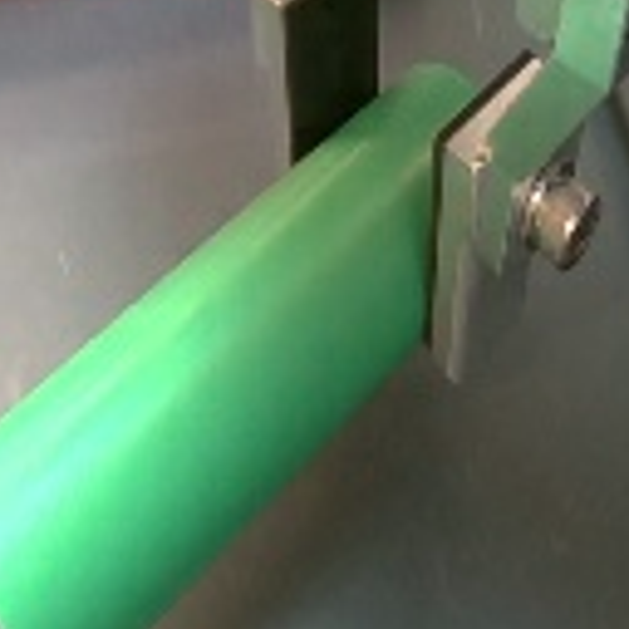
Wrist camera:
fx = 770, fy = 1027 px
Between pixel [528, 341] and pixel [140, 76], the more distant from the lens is pixel [140, 76].
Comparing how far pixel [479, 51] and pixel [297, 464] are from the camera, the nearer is pixel [297, 464].
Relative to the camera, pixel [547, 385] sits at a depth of 16.8 cm.
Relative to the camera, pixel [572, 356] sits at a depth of 17.2 cm.
